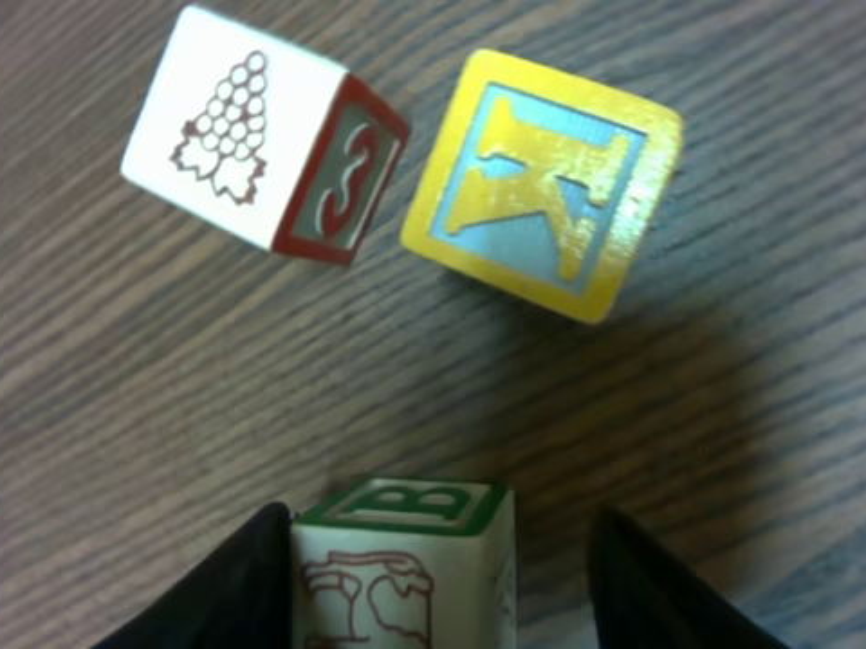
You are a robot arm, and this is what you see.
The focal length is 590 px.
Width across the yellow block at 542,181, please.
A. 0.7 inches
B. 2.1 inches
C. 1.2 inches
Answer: C.
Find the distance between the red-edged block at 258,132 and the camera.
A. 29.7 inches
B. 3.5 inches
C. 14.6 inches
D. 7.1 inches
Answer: B.
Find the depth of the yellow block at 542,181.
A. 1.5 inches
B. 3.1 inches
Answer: B.
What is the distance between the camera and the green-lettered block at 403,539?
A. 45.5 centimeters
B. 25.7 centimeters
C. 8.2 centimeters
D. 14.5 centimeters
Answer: C.
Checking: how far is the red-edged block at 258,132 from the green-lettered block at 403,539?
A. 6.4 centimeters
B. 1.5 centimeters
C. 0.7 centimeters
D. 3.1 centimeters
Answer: A.
